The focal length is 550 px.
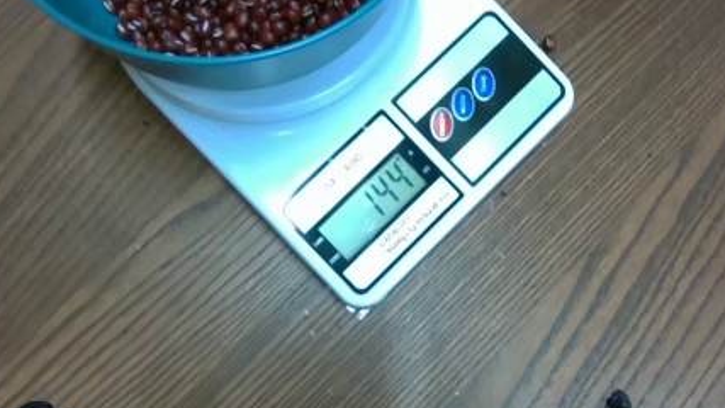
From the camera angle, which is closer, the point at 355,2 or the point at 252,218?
the point at 355,2

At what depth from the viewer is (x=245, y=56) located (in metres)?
0.17

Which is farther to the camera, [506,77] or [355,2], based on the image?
[506,77]

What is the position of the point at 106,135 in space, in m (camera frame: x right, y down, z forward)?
(-0.130, -0.035, 0.274)

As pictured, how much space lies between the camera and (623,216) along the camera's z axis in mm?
278

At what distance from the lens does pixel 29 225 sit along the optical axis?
26.2 centimetres

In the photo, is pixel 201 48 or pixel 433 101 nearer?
pixel 201 48

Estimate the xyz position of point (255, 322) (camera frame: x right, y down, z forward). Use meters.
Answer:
(-0.051, 0.056, 0.257)

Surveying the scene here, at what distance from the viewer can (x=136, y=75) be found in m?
0.26

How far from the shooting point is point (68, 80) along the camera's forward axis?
0.28 metres

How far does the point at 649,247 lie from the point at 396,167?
0.432ft

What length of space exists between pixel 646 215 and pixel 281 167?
7.11 inches

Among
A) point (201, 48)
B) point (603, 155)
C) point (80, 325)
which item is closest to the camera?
point (201, 48)

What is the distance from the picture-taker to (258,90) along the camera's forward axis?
0.24 metres

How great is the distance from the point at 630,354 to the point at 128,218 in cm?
25.1

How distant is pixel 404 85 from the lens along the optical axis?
26.4 cm

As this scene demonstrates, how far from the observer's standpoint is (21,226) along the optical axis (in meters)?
0.26

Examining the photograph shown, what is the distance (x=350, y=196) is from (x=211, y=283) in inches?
3.11

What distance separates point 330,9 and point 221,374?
0.17m

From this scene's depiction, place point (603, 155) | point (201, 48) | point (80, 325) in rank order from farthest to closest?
point (603, 155) > point (80, 325) > point (201, 48)

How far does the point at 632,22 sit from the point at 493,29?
0.08 meters

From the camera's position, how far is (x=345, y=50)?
0.23m

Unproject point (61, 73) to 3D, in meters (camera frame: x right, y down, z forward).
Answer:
(-0.155, -0.067, 0.280)
